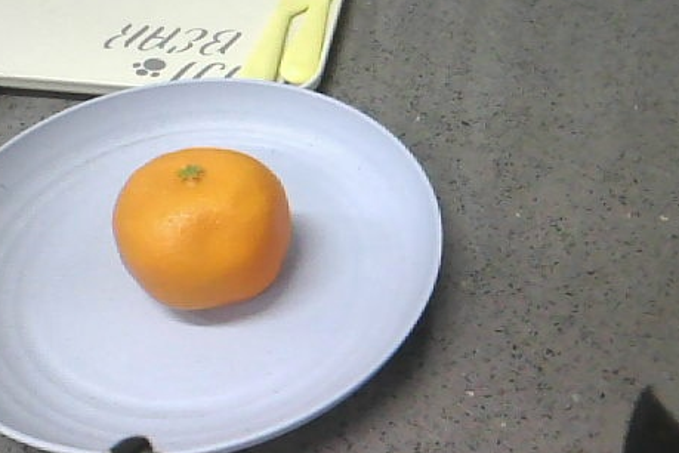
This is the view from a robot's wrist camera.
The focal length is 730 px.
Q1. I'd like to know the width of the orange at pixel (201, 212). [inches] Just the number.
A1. 2.9

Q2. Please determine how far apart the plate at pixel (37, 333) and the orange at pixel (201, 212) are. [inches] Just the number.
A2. 3.8

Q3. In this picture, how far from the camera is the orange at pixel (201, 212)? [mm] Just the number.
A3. 303

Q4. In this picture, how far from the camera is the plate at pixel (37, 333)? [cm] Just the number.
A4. 32.6

